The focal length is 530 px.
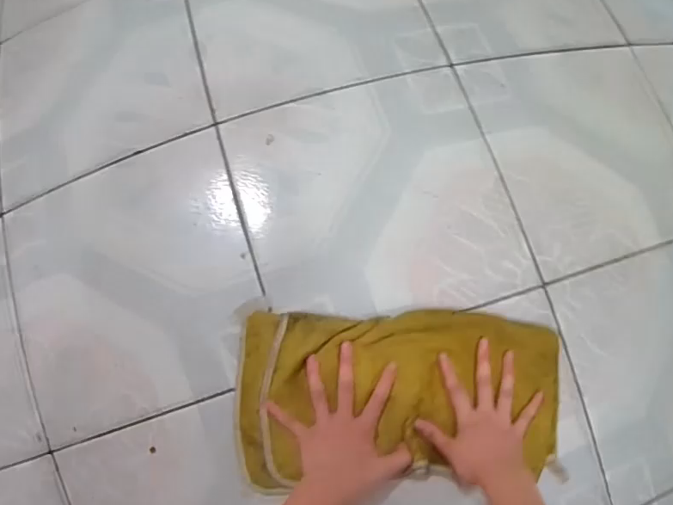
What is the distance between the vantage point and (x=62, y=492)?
1.663ft

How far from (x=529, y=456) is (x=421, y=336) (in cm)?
17.7

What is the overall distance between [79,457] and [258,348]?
247 mm

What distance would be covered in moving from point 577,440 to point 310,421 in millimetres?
303

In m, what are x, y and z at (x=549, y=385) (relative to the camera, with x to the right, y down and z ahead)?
(0.235, 0.143, 0.539)

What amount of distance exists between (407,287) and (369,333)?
67 millimetres

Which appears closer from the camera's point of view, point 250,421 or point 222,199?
point 250,421

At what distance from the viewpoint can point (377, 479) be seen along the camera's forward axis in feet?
1.549

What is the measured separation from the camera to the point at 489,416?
1.699 ft

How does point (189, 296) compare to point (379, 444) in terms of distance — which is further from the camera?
point (189, 296)

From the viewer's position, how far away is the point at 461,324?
0.555 m

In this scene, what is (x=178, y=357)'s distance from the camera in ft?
1.786

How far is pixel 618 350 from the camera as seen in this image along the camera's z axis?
0.556 meters

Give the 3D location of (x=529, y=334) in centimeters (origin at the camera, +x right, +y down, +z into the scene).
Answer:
(21.3, 8.8, 55.6)

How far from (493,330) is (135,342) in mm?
393

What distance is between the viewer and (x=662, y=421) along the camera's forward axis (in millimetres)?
534

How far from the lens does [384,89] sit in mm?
637

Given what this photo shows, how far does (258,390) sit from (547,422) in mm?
315

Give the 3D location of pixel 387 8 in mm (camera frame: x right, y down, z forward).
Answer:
(61, -339, 675)

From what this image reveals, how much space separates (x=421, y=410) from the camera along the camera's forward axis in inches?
20.65
